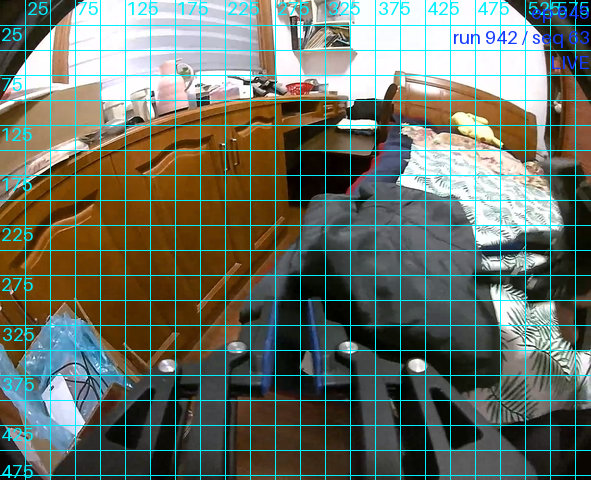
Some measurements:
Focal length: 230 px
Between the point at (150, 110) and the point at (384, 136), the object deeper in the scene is the point at (384, 136).
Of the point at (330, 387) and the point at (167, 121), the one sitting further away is the point at (167, 121).
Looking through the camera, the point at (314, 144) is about 1.282 m away.
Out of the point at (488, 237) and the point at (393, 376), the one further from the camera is the point at (488, 237).
